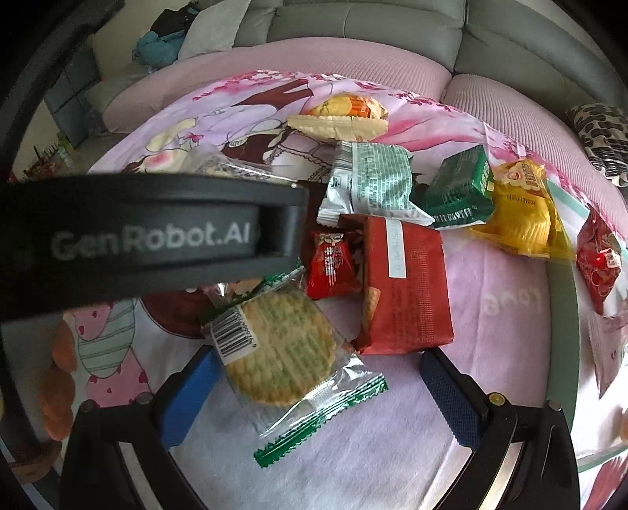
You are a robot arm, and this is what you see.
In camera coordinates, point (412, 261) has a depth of 11 centimetres.
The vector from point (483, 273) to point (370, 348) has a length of 9 centimetres.
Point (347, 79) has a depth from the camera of 26 centimetres.
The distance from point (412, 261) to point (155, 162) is 25 centimetres.
